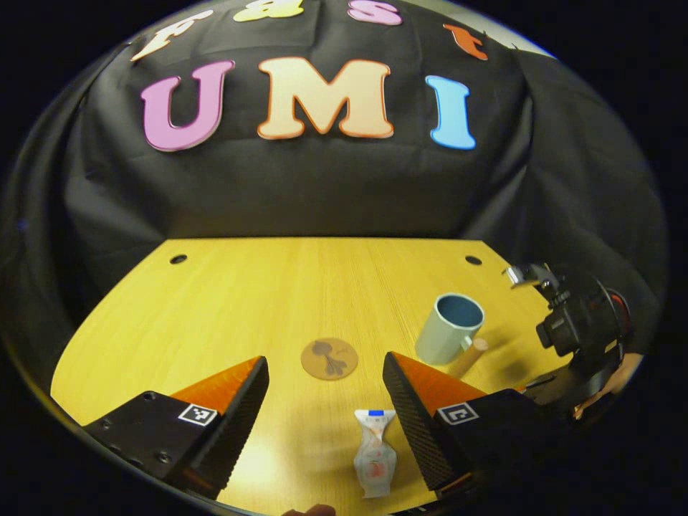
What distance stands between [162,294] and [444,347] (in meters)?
0.505

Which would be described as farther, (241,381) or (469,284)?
(469,284)

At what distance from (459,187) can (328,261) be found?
50.3 cm

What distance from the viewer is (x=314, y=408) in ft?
0.711

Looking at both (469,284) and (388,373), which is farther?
(469,284)

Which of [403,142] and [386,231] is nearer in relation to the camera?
[403,142]

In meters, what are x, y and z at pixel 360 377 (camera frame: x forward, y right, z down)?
(0.269, 0.025, 0.181)

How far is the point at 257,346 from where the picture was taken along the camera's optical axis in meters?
0.296

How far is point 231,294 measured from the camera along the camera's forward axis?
1.286 feet

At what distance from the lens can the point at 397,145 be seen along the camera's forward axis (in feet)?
1.841

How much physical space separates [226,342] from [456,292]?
45.0 cm

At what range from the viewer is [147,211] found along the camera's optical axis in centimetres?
50.0

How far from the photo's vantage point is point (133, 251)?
513 millimetres

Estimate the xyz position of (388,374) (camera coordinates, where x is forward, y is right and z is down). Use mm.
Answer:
(126, 29, 83)

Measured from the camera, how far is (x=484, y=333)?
0.331 m

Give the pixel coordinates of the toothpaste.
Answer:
(375, 451)

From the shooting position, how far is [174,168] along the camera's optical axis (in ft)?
1.515

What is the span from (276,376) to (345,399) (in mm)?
96
